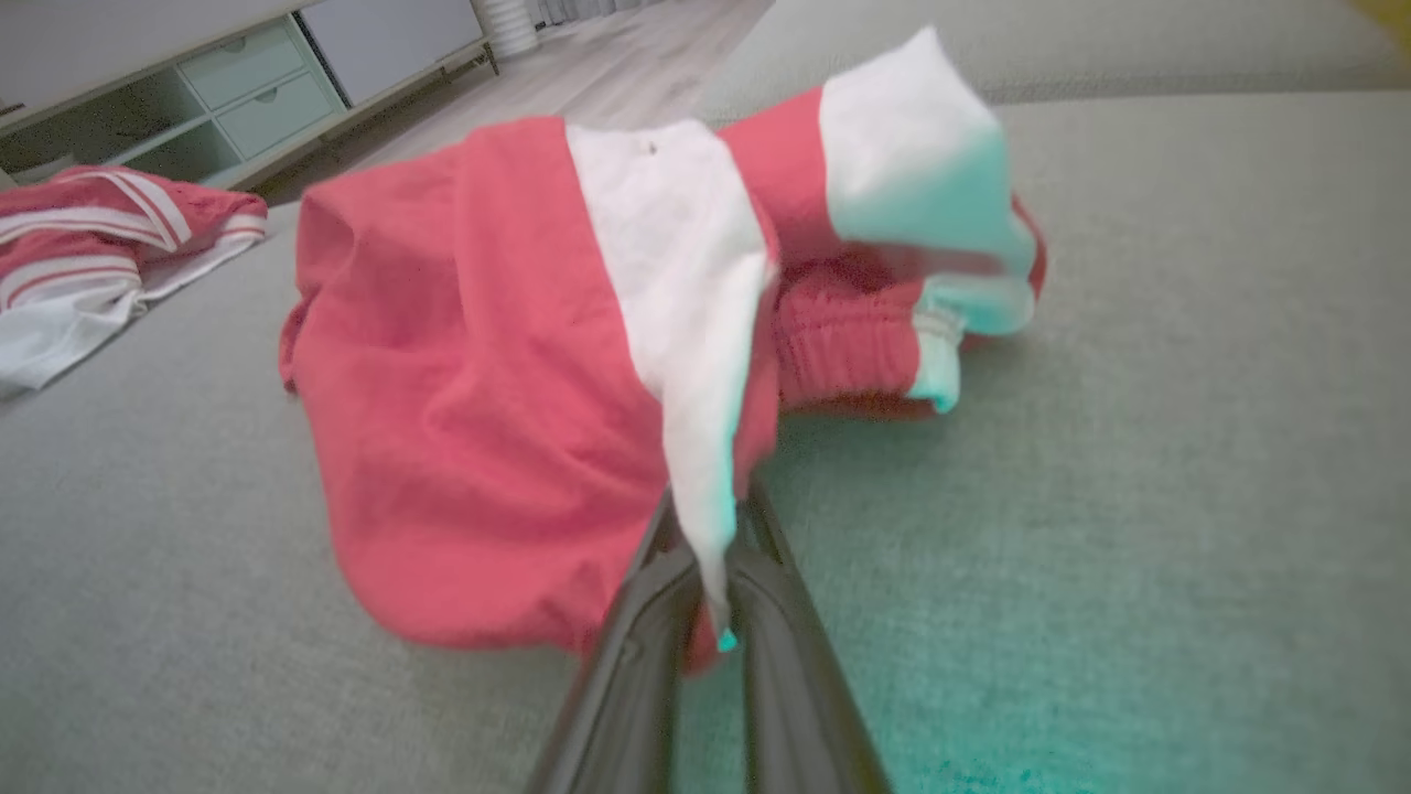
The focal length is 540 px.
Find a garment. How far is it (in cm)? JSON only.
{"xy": [551, 343], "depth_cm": 10.9}
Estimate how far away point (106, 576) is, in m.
0.164
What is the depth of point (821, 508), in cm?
11.9
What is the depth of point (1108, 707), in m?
0.086
